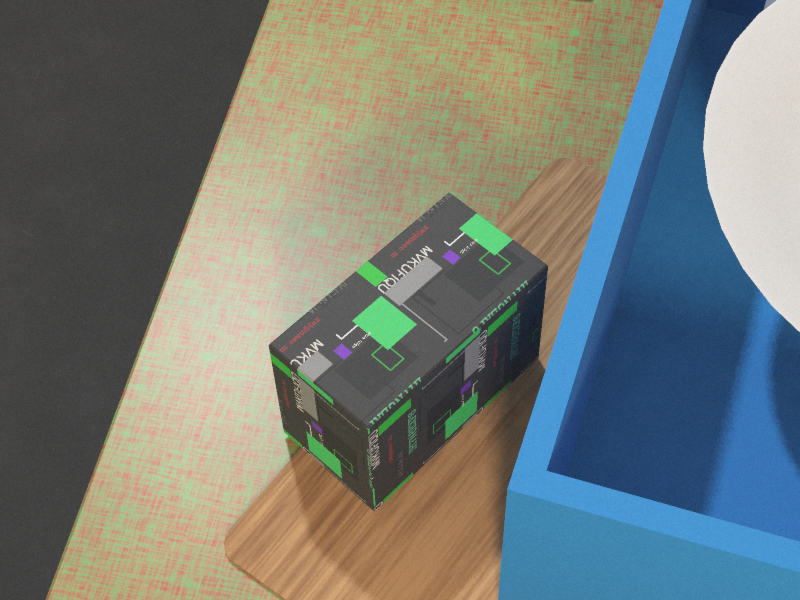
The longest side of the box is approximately 14.0 cm.
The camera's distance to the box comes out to 65.1 cm.
